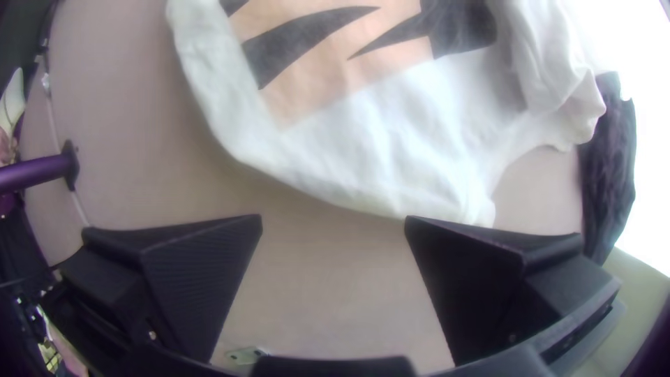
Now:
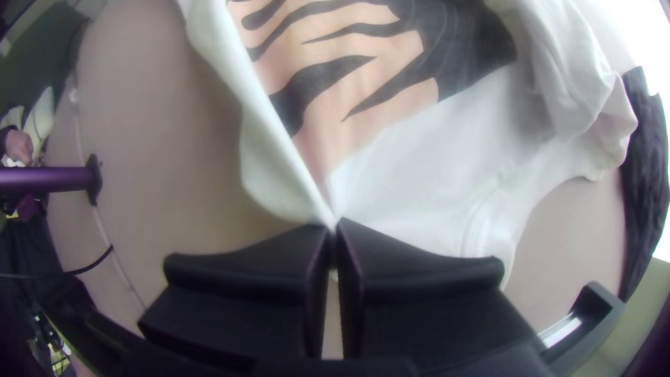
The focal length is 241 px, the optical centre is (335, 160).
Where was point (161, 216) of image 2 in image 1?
[140, 197]
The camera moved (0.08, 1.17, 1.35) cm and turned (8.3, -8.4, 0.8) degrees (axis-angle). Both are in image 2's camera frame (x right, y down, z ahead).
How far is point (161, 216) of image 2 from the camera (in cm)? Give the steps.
In image 1: (140, 197)
Lens distortion: too large to triangulate
Depth ≈ 16.2 cm
